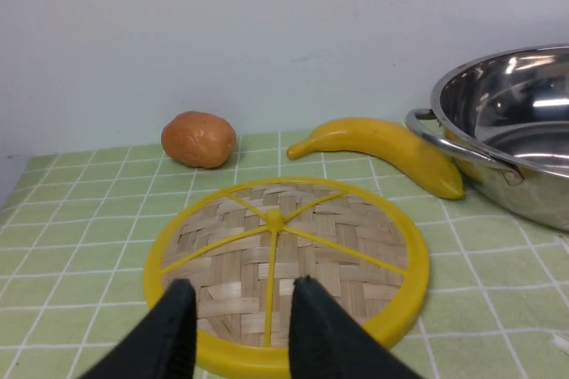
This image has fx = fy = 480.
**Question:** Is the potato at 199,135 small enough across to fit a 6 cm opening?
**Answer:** No

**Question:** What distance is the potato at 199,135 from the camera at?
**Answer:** 51.2 cm

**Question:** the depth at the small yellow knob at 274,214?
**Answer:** 37.5 cm

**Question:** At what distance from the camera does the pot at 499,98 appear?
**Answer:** 50.5 cm

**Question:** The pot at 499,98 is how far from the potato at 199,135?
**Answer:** 31.9 cm

